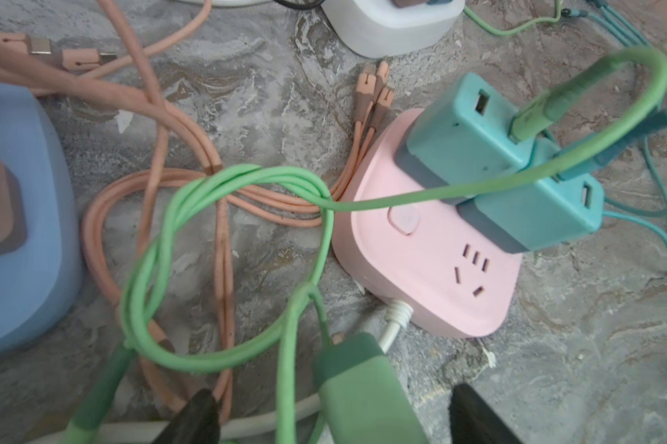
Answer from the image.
**Question for the scene: gripper goes 48 mm ahead in its facing direction — is the blue socket at column 8, row 294 still beyond it?**
No

**Compared with the jaws, is the green plug on the left or the right?**
Right

**How do I reposition the tool tip sideways and up or down so it's aimed at the blue socket at column 8, row 294?**
Left 98 mm, up 19 mm

**sideways move needed to align with the pink socket at column 436, row 276?**
Right 50 mm

